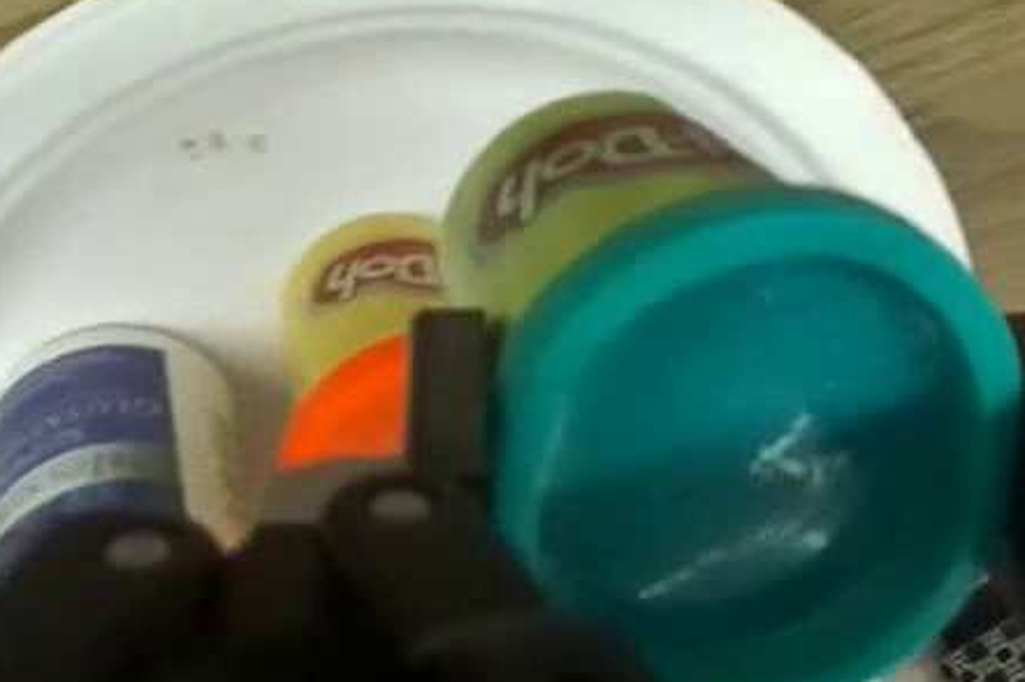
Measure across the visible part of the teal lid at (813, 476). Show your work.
True size ≈ 4.8 cm
Endpoints: (564, 273), (963, 599)
Size in the image = √((963 − 564)² + (599 − 273)²) = 515 px
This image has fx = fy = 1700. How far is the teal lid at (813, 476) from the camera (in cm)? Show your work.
Distance = focal length × true size / size in the image = 1700 × 4.8 / 515 = 15.8 cm
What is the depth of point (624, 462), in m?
0.157
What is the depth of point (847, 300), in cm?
15.6
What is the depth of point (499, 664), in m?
0.098
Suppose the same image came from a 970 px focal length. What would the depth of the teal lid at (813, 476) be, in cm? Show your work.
Distance = focal length × true size / size in the image = 970 × 4.8 / 515 = 9.0 cm
